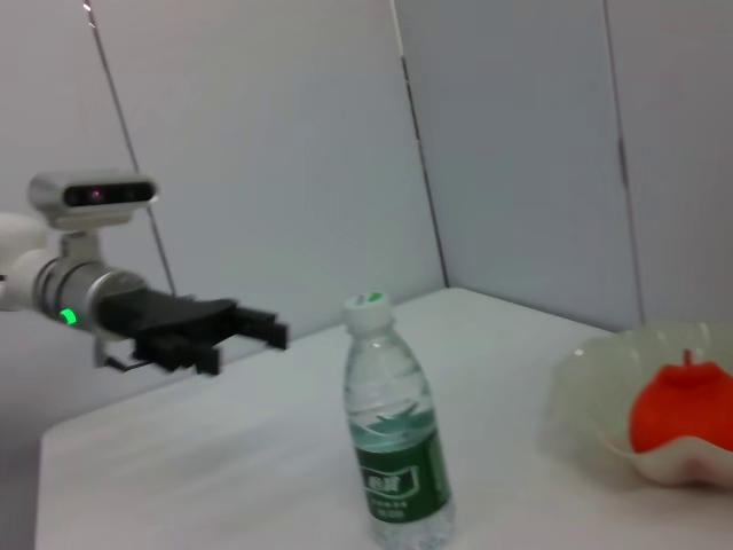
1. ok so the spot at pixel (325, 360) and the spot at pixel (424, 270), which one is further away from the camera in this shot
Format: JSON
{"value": "spot at pixel (424, 270)"}
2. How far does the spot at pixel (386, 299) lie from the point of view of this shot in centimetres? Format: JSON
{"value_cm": 44.1}
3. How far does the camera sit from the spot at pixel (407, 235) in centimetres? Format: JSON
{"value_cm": 105.2}
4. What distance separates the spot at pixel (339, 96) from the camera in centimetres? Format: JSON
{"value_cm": 97.0}
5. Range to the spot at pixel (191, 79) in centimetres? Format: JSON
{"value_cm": 88.1}
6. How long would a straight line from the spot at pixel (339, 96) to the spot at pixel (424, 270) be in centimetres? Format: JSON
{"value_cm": 29.3}
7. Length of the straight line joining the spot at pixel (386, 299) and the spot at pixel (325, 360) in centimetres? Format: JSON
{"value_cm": 45.6}
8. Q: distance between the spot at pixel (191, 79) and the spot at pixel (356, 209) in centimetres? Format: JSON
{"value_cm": 28.4}
